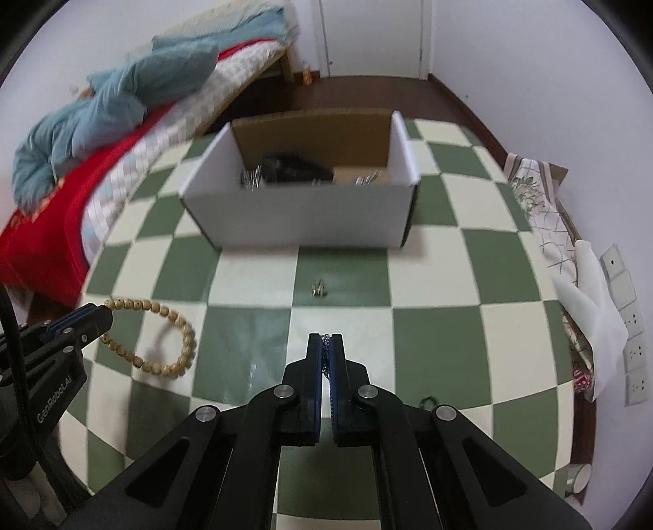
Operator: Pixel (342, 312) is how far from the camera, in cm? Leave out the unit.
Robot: 18.7
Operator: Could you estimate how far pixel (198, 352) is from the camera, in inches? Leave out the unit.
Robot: 7.1
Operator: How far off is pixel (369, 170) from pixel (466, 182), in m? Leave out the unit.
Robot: 0.118
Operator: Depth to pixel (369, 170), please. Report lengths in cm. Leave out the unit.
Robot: 26.3
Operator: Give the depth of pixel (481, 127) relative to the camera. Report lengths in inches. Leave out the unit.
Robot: 40.3
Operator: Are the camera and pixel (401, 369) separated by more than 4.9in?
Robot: Yes.
